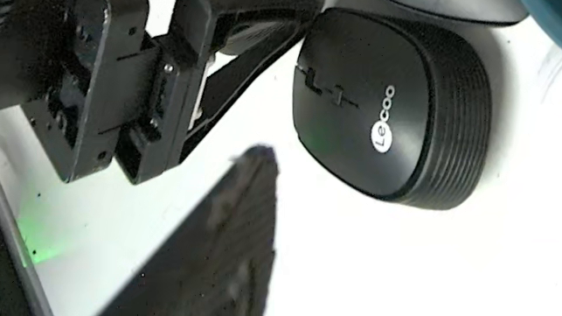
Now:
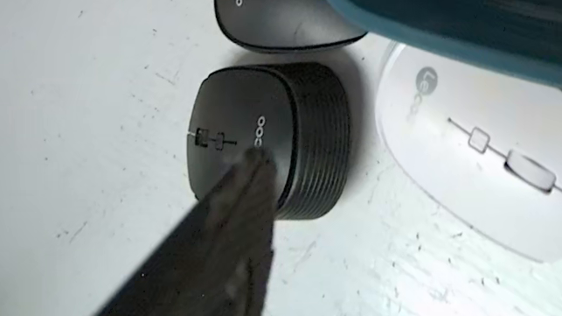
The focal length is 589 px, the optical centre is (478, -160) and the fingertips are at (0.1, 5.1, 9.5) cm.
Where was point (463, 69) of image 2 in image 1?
out of view
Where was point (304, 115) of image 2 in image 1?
[442, 95]
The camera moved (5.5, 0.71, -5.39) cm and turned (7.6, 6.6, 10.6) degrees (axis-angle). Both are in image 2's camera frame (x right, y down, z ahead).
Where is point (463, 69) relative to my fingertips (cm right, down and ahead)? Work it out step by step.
In image 1: out of view, so can't triangulate
Depth ≈ 21.4 cm
Right of the camera ≈ -0.5 cm
Down from the camera ≈ 7.7 cm
Offset = (right, down, depth) - fingertips = (-0.5, 7.7, 21.4) - (0.1, 5.1, 9.5) = (-0.6, 2.6, 11.9) cm
Between the fingers? no
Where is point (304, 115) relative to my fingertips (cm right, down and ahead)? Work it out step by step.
In image 1: (442, 95)
Lens distortion: small
With the camera's turn undone = (442, 95) rotated by (-7.6, -6.6, -10.6) degrees = (428, 206)
Disparity in x = 428 - 304 = 124 px
Pixels from centre = 428 - 478 = -50 px
Depth = (focal length × move right - pixels from centre × move ahead) / disparity = (589 × 5.5 - (-50) × (-5.39)) / 124 = (3239.5 - 269.5) / 124 = 2970 / 124 = 24.0 cm
Right of the camera ≈ -7.1 cm
Down from the camera ≈ 10.4 cm
Offset = (right, down, depth) - fingertips = (-7.1, 10.4, 24.0) - (0.1, 5.1, 9.5) = (-7.2, 5.3, 14.5) cm
Between the fingers? no
